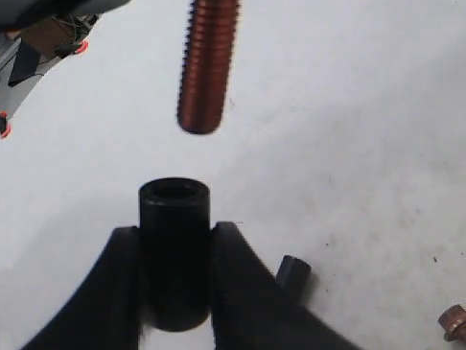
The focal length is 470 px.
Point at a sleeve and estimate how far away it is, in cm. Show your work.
Location: (174, 222)
Edge pixels: (174, 177), (174, 331)
Apparent size = 331 - 177 = 154 px
Physical size ≈ 3.6 cm
Depth = focal length · physical size / apparent size = 470 · 3.6 / 154 = 11.0 cm
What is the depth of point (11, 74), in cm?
218.8
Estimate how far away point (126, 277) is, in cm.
9.6
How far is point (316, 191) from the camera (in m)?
0.31
